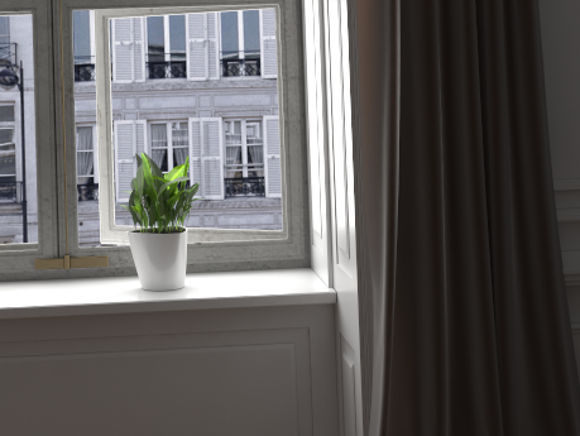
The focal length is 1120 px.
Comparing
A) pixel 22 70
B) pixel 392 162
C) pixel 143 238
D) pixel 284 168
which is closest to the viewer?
pixel 392 162

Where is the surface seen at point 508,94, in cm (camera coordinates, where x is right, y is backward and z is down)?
(50, -256, -28)

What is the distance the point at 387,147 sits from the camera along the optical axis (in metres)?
2.48

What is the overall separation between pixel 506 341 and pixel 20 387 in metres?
1.24

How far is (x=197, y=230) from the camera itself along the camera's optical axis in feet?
11.8

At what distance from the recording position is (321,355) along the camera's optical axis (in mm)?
3031

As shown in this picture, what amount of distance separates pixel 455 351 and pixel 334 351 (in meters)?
0.52

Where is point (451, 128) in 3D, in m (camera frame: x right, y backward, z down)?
(0.36, -2.54, -0.20)

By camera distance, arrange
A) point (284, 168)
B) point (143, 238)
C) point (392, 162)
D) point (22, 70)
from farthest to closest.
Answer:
point (22, 70) → point (284, 168) → point (143, 238) → point (392, 162)

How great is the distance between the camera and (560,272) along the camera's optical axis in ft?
8.71

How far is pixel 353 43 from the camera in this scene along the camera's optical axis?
2.59 m

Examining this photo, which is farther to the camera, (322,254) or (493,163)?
(322,254)

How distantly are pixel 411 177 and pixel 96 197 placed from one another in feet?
12.5

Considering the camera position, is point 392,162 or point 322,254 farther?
point 322,254

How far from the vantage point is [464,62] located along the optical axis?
2.46 metres

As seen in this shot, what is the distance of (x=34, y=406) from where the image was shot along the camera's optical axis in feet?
9.68

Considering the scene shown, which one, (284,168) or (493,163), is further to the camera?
(284,168)

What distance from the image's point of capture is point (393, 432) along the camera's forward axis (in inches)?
102

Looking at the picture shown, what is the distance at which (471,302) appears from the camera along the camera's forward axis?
255 cm

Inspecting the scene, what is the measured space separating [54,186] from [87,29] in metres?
2.95

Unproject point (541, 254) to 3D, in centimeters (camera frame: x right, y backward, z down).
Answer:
(56, -256, 8)

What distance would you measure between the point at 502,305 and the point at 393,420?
0.35 metres

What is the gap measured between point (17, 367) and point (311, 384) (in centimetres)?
76
